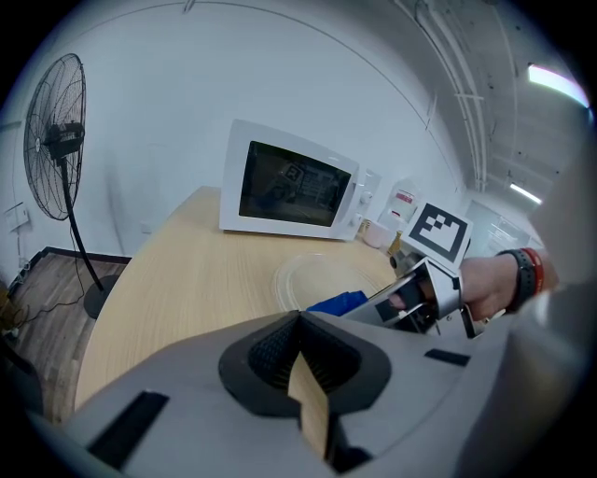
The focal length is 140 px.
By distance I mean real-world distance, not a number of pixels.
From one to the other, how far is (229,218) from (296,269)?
0.638 ft

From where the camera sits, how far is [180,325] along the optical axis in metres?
0.12

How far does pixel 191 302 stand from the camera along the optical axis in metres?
0.16

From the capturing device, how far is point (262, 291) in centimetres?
21.6

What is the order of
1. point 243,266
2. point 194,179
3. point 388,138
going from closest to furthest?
1. point 243,266
2. point 194,179
3. point 388,138

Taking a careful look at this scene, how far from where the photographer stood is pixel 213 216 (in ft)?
1.32

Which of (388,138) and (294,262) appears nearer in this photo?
(294,262)

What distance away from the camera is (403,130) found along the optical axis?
1.08 metres

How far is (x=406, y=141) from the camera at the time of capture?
1164 millimetres

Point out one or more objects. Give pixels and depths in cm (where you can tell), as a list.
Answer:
- standing fan (58, 140)
- plate (312, 277): 28.1 cm
- cloth (337, 303): 15.7 cm

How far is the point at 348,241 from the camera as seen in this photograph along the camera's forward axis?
528 millimetres

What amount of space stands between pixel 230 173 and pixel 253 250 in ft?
0.57

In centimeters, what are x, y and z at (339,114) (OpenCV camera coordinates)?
(31.1, -98.0, 85.9)

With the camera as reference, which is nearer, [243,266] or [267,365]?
[267,365]

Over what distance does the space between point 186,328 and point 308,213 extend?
0.35 metres

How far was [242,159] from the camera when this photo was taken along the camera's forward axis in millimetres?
254

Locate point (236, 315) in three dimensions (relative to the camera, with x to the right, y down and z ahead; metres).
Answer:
(-0.084, 0.100, 0.167)

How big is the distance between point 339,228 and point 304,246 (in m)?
0.14
